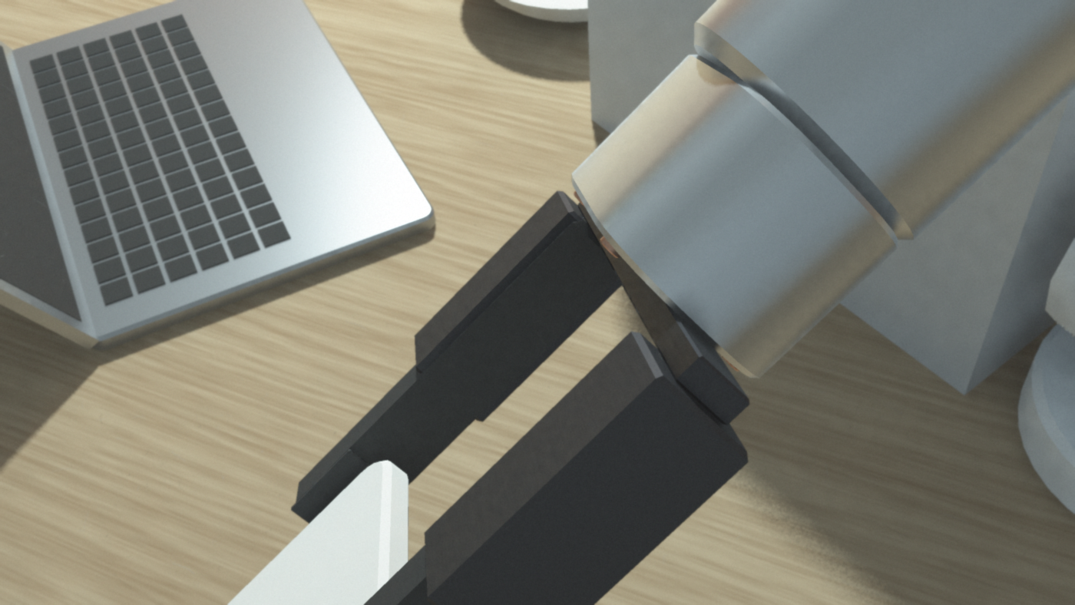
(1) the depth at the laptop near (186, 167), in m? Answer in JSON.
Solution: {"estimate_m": 0.744}
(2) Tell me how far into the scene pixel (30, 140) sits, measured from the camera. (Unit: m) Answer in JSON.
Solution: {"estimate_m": 0.760}
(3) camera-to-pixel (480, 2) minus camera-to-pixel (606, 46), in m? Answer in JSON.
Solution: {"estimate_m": 0.156}
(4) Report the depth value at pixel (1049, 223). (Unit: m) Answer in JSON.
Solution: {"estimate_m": 0.533}
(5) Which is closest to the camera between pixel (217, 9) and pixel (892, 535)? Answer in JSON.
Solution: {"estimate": "pixel (892, 535)"}
